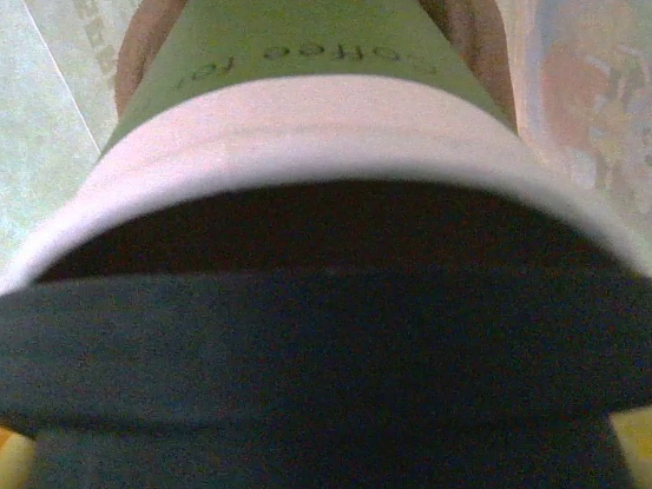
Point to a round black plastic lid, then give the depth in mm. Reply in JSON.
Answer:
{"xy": [316, 348], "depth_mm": 40}

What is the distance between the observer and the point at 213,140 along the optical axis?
0.056 meters

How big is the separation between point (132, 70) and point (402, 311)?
0.115m

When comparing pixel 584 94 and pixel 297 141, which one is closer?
pixel 297 141

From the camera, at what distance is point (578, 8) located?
144mm

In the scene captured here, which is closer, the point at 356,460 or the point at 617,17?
the point at 356,460

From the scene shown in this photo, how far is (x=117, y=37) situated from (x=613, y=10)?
0.525 feet

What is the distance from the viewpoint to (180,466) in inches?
1.58

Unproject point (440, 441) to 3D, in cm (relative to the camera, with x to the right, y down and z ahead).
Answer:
(1.0, 1.7, 4.2)

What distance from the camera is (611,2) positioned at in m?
0.143

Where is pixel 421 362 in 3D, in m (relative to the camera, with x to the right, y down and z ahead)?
(0.008, 0.010, 0.040)

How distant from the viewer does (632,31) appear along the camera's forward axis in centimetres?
14.7

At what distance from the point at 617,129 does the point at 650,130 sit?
12 mm

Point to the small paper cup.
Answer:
[304,41]

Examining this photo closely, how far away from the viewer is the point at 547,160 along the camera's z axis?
0.173 metres

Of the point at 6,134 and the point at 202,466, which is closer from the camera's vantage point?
the point at 202,466

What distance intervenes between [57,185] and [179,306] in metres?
0.172

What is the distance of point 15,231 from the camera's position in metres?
0.196

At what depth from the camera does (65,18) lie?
0.483ft
